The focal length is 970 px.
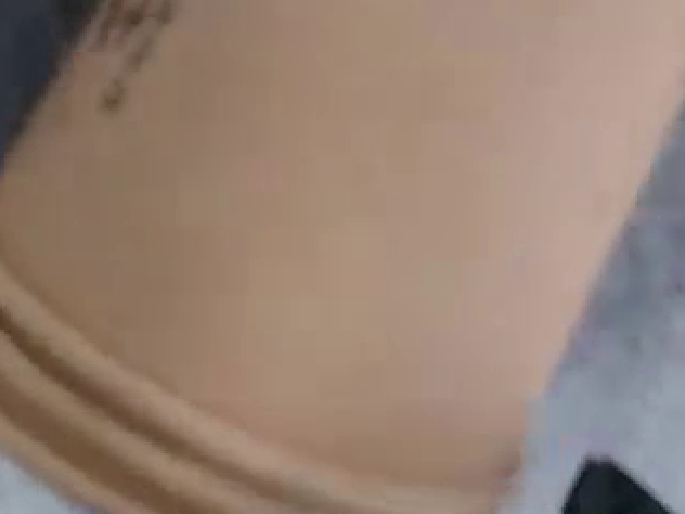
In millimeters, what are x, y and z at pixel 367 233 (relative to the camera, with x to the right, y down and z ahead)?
(2, -2, 95)

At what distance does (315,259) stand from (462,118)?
20 millimetres

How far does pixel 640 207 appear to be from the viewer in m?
0.17

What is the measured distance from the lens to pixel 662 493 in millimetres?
205

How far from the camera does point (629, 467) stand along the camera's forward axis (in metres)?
0.20

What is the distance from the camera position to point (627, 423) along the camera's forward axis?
0.19 m

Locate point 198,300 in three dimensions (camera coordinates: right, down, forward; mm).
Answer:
(-14, 4, 95)

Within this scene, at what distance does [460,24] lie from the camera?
0.310ft

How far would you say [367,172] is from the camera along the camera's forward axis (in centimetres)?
9.4

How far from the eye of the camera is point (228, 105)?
95mm

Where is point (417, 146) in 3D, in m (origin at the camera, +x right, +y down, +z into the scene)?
(0.007, -0.011, 0.095)

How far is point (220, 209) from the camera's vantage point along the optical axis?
94 millimetres

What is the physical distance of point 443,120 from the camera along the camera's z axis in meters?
0.10
